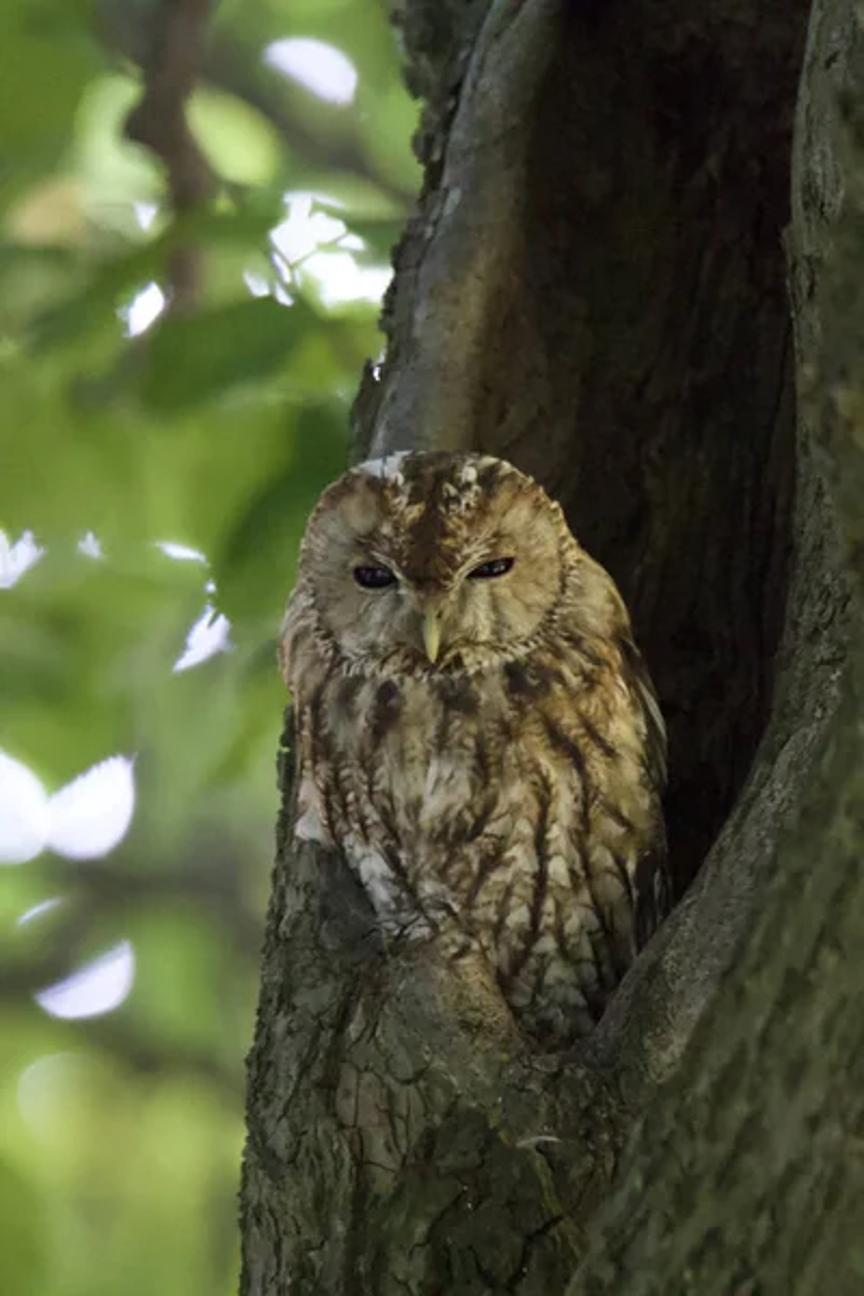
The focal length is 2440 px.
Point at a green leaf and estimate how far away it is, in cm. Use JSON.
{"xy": [219, 351], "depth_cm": 132.5}
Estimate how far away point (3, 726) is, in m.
1.478
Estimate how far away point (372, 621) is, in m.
1.296
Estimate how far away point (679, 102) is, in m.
1.450
